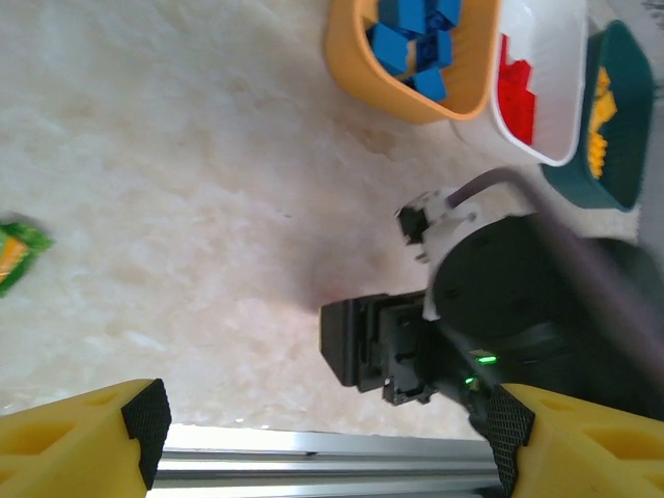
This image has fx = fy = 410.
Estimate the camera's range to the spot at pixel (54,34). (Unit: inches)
10.1 in
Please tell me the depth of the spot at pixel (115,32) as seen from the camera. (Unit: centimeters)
27.5 cm
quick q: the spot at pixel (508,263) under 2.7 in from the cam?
Nope
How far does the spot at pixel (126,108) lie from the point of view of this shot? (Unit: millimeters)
278 mm
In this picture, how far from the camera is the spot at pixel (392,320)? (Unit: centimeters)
23.3 cm
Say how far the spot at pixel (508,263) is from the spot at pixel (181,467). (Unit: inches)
11.0 in
